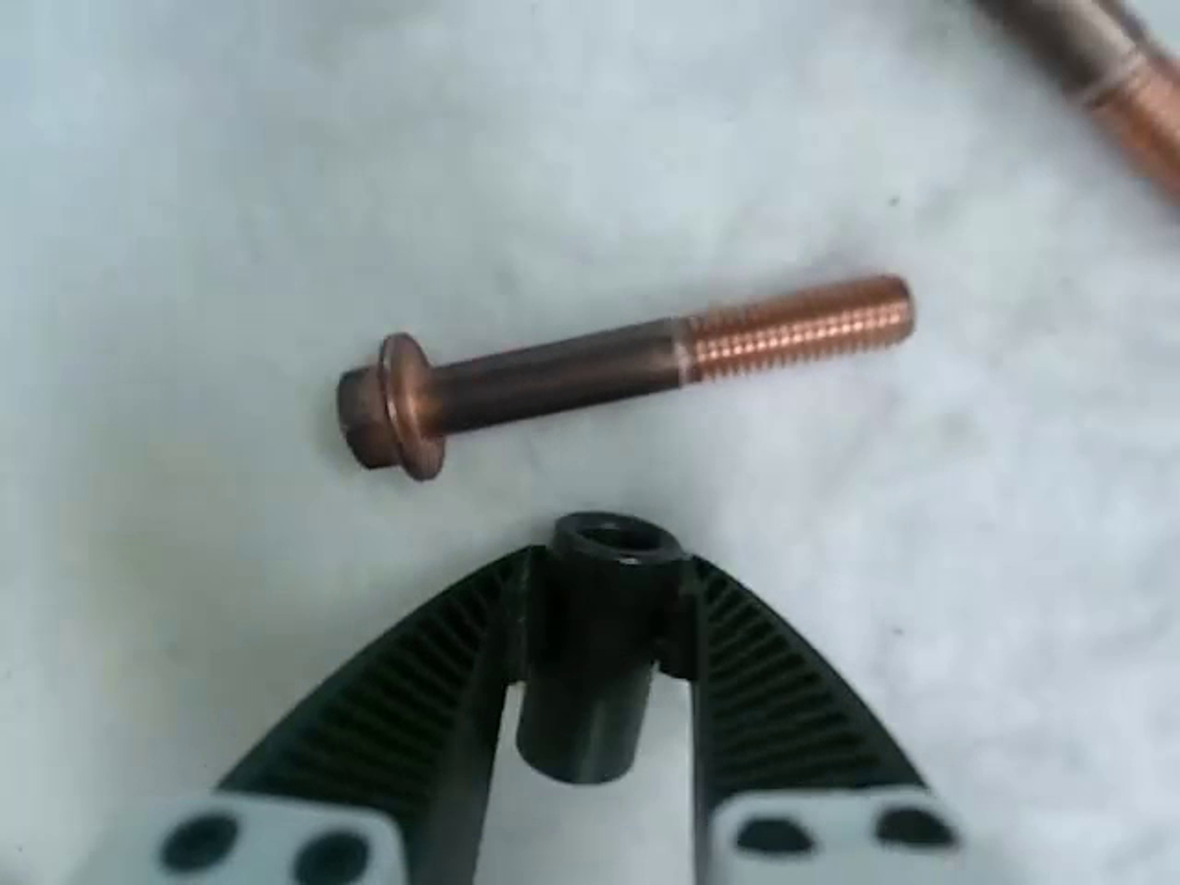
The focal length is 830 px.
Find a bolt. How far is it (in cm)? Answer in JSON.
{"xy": [618, 369], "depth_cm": 10.9}
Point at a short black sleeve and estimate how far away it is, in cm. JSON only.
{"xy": [594, 646], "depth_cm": 11.3}
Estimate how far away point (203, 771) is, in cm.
15.1
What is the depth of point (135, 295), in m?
0.135
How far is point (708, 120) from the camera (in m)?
0.110
